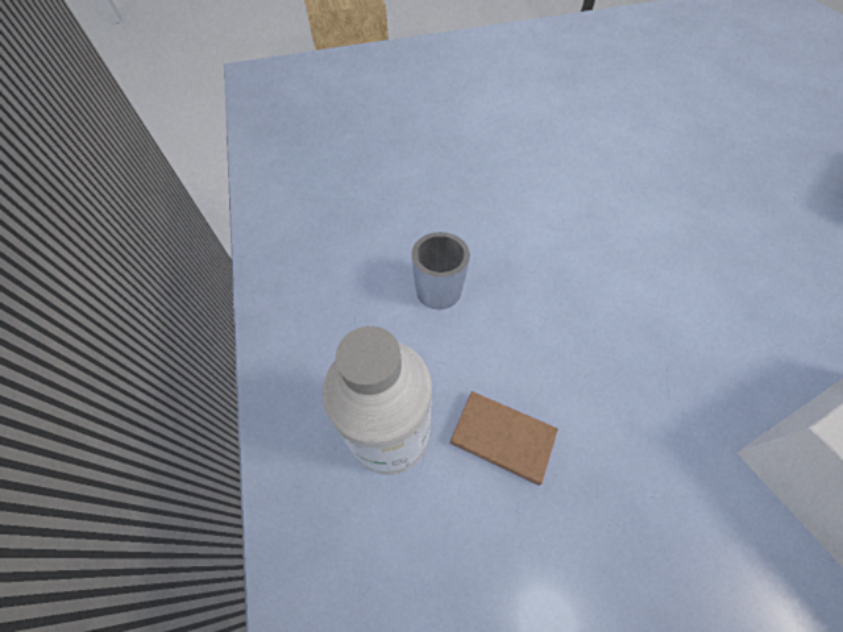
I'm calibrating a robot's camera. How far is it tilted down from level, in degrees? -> 58
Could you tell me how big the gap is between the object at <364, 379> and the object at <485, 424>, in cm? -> 1.5
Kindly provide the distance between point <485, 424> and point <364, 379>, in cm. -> 14.3
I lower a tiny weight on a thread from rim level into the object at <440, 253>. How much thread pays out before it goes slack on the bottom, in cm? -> 4.9
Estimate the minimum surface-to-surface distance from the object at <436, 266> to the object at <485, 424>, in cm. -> 8.1
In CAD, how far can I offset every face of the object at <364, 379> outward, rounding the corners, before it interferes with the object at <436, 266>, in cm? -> 8.2
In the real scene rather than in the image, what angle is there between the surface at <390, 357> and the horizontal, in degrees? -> 1
